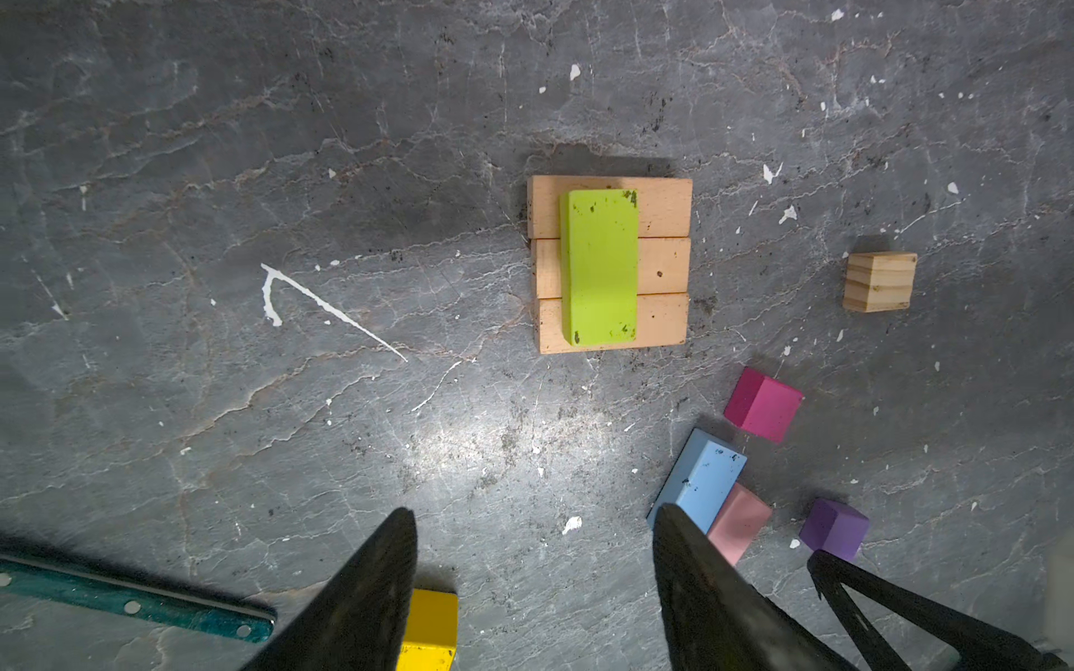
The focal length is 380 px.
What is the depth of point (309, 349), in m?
0.168
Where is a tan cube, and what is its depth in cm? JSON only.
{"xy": [879, 281], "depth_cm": 20.5}
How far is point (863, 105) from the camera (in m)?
0.198
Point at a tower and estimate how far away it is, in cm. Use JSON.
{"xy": [607, 264], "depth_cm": 15.8}
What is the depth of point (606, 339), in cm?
16.5
